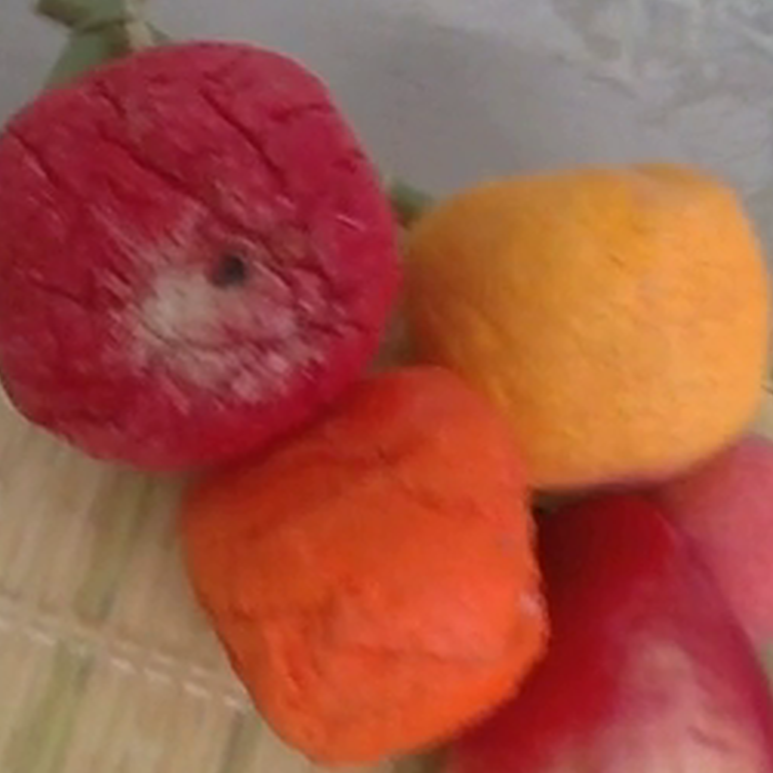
**Question:** If this photo were cropped to just its right half, would most of the orange fruit at pixel <598, 297> survive the crop?
**Answer:** yes

**Question:** Suppose the orange fruit at pixel <598, 297> got nudged directly away from the red fruit at pixel <177, 223>. Would it move to the left or right in the image?
**Answer:** right

